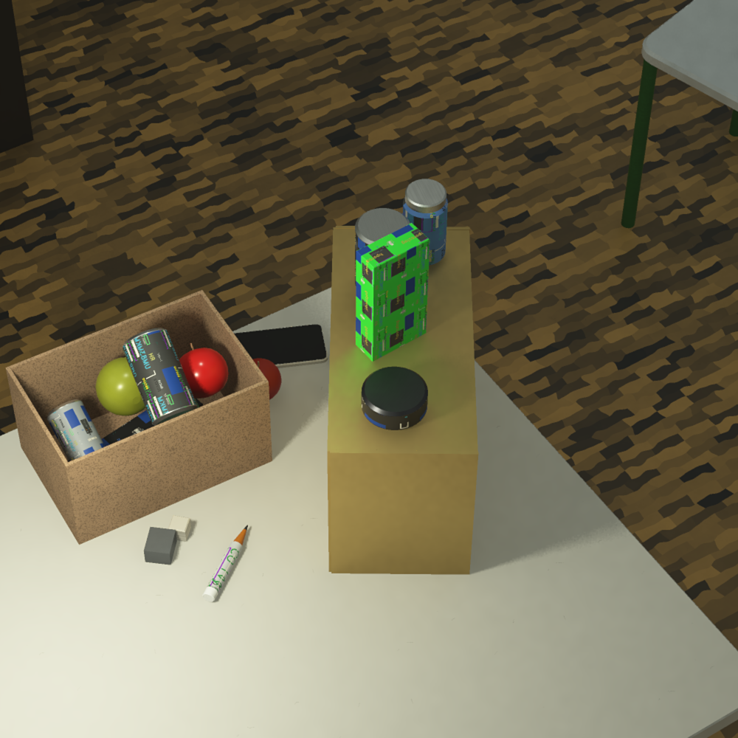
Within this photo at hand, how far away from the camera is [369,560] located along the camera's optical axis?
2695mm

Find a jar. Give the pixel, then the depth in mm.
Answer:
(428, 213), 2675 mm

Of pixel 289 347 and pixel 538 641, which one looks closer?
pixel 538 641

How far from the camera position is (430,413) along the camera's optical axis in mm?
2572

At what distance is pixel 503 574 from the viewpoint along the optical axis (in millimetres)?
2719

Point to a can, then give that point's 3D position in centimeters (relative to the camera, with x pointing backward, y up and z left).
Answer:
(394, 398), at (-254.3, -3.7, -3.2)

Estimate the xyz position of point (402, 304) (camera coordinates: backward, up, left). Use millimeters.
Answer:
(-2589, 83, -43)

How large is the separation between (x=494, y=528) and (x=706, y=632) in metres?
0.32

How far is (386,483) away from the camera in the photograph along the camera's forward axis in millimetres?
2571

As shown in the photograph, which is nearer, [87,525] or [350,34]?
[87,525]

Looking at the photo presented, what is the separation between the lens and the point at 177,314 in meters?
2.84

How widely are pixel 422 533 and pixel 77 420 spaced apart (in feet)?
1.64

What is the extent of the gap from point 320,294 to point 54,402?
1.546ft

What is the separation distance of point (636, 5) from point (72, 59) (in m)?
1.28

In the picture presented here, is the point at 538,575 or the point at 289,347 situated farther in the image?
the point at 289,347

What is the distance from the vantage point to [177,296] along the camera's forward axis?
3.95 metres

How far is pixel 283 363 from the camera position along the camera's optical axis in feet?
9.72

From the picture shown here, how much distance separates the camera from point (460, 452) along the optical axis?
2.53m

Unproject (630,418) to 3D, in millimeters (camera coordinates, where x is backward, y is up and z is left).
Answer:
(-3748, -92, -489)
